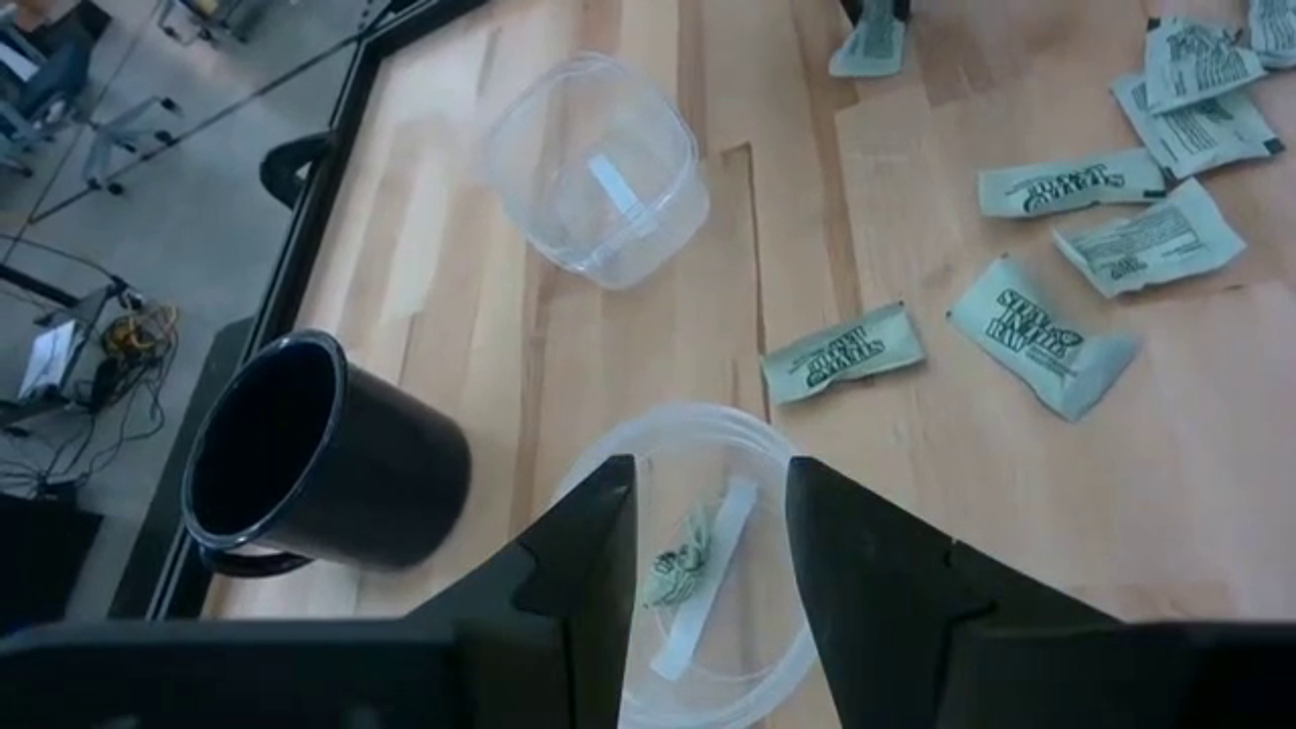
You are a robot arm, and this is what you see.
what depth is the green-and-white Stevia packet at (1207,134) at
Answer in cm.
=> 23.6 centimeters
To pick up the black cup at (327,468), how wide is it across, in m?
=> 0.121 meters
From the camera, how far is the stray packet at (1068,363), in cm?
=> 22.3 centimeters
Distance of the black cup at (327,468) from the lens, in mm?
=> 262 millimeters
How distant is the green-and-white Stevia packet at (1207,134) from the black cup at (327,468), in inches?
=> 14.0 inches
